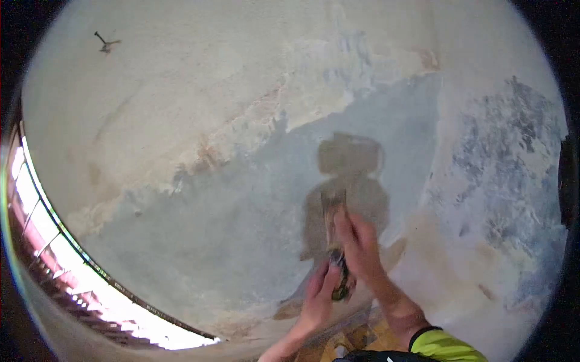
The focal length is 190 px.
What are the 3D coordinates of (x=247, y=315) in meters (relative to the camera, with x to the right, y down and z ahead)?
(-0.140, 0.442, 0.485)

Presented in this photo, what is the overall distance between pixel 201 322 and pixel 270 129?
62.5 centimetres

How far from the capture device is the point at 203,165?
0.743ft

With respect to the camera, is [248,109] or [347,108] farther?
[347,108]

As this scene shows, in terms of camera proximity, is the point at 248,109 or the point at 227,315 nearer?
the point at 248,109

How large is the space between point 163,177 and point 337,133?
27.3cm

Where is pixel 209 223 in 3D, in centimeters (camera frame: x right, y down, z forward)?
(-12.9, 6.6, 27.1)

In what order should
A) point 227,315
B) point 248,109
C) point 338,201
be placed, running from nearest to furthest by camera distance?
point 248,109 → point 338,201 → point 227,315

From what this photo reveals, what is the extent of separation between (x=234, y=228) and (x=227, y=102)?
0.654ft

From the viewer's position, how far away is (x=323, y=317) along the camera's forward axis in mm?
236

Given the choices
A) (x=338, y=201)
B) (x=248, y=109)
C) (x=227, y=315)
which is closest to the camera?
(x=248, y=109)

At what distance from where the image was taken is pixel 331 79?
0.782ft

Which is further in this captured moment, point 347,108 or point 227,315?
point 227,315

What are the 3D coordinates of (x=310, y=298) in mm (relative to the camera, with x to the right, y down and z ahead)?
(32, 183, 251)

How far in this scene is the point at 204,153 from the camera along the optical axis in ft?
0.721

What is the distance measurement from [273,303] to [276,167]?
469 millimetres

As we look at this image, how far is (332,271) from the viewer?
0.860 feet

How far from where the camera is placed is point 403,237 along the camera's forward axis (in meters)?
0.631

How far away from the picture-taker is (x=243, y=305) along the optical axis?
43.7 centimetres

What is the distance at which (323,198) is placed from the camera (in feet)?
0.904

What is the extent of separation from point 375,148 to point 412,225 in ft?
1.572

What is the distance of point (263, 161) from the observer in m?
0.263

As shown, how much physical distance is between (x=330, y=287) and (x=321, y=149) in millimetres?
222
